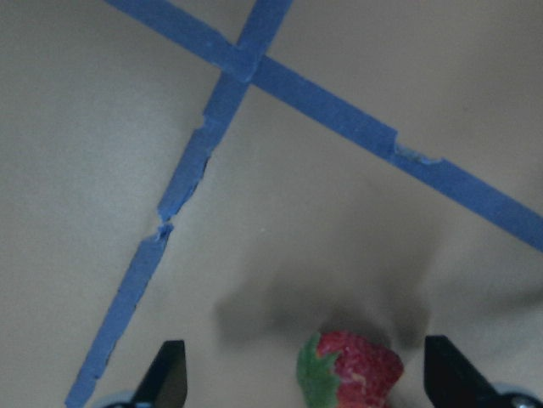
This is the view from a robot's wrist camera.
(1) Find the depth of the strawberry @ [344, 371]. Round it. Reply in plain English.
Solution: Around 13 centimeters.
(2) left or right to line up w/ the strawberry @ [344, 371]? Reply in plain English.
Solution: Right for the strawberry @ [344, 371].
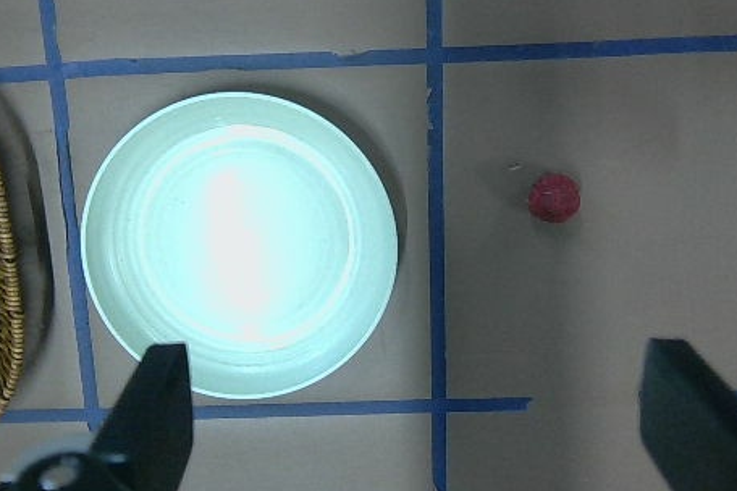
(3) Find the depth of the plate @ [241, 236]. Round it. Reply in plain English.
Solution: Around 49 centimeters.
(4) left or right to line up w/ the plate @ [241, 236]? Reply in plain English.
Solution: Left for the plate @ [241, 236].
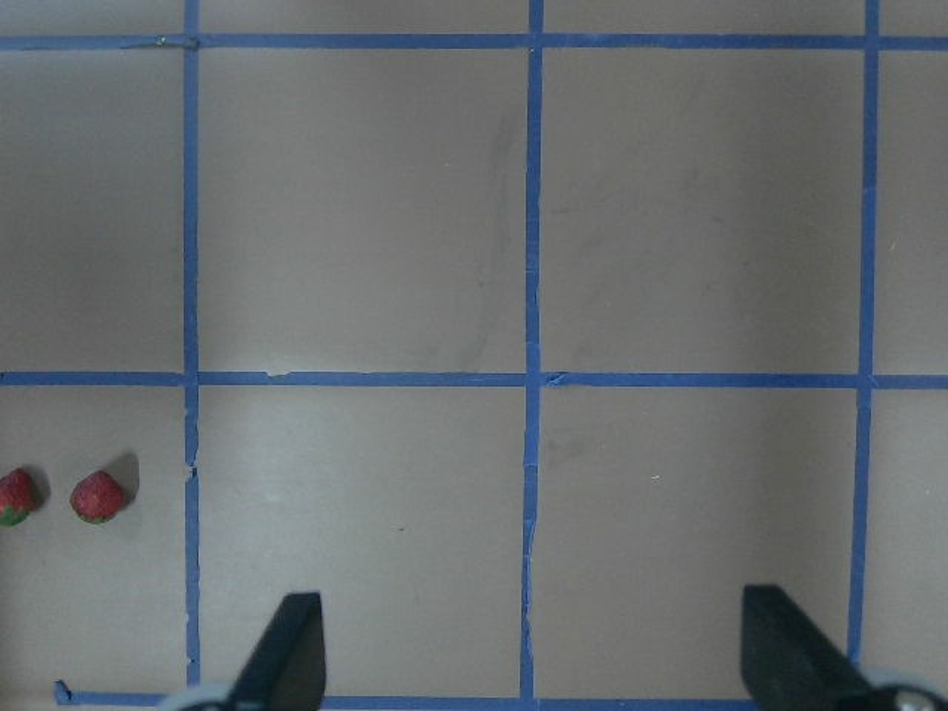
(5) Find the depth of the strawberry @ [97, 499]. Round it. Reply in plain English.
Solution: Around 47 centimeters.
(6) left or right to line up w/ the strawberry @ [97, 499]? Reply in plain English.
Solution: Left for the strawberry @ [97, 499].
